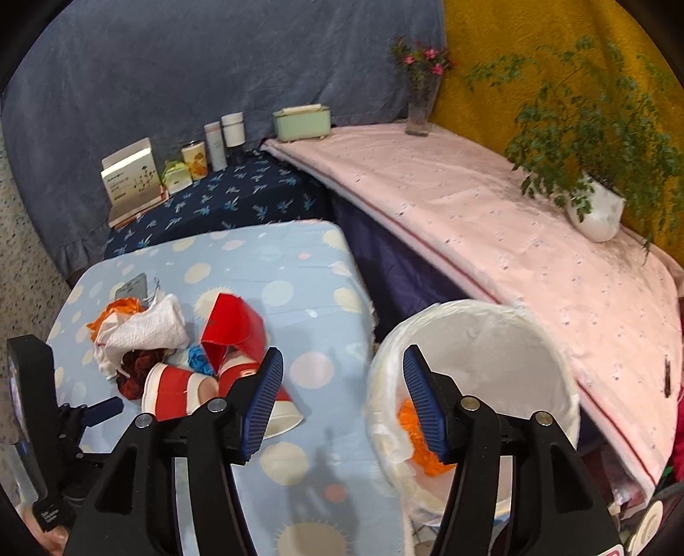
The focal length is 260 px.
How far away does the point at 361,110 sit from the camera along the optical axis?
927 millimetres

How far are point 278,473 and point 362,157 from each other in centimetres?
70.9

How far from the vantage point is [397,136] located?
33.56 inches

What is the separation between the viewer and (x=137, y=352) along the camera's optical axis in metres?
0.226

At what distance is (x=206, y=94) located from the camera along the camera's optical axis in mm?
632

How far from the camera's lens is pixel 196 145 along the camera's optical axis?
2.291 ft

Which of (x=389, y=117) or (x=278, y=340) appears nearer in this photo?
(x=278, y=340)

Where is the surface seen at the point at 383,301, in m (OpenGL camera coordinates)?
(0.123, -0.043, -0.817)

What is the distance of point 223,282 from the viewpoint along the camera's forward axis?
1.208ft

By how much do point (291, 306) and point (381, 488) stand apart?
0.784 feet

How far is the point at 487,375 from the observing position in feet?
1.149

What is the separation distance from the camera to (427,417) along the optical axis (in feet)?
0.267

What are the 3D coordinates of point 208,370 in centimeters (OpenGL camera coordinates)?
(-14.5, -8.8, -24.7)

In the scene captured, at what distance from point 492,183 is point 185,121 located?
3.229 ft

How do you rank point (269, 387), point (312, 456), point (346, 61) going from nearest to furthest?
point (269, 387), point (312, 456), point (346, 61)

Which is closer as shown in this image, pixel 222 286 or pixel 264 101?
pixel 222 286

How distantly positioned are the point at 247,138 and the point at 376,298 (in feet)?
2.478

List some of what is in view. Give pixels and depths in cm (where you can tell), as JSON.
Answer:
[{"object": "pink-covered table", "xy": [492, 222], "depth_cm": 42.0}, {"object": "flower vase", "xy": [421, 107], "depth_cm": 82.1}, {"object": "green box", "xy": [302, 122], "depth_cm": 73.2}, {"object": "orange wrapper", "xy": [411, 423]}, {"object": "white-lined bin", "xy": [492, 355], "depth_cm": 32.4}, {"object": "potted plant", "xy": [594, 205]}]
